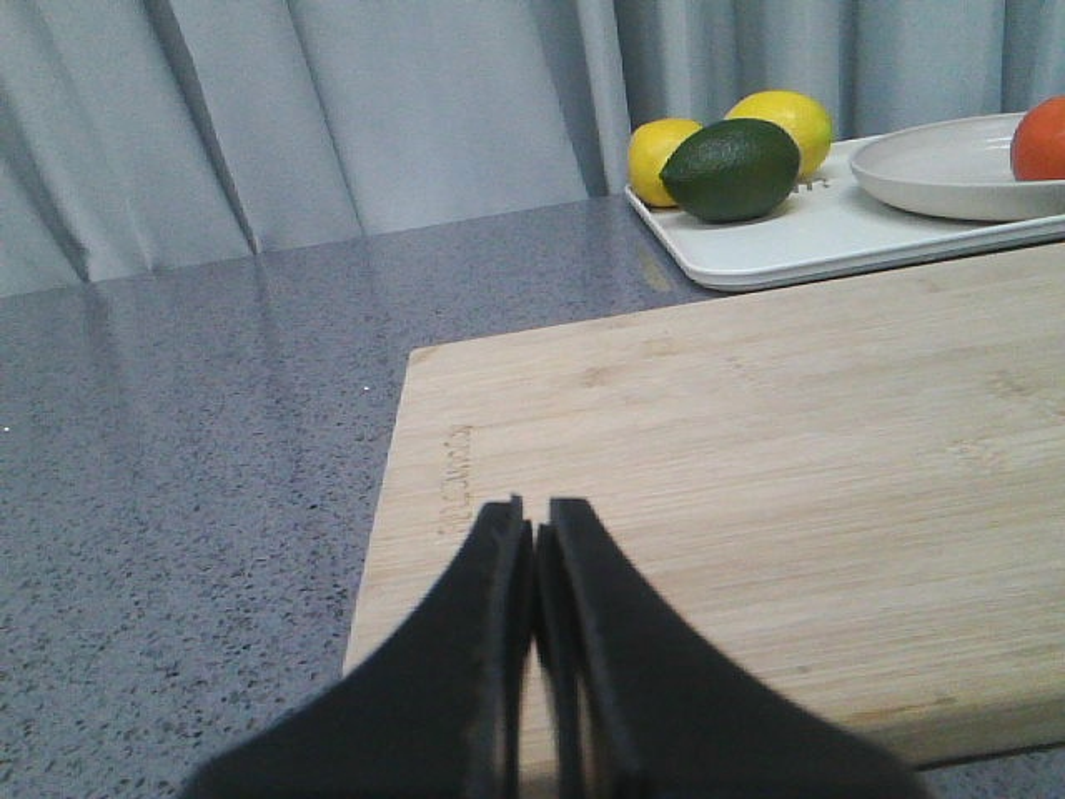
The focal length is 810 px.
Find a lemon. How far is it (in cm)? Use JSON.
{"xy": [796, 112], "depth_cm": 57.5}
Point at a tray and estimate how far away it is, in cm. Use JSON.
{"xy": [829, 232], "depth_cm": 48.8}
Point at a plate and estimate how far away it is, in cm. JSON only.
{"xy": [944, 167], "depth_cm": 57.8}
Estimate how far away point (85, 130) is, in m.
0.62
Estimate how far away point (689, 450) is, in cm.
26.2
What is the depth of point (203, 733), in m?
0.21
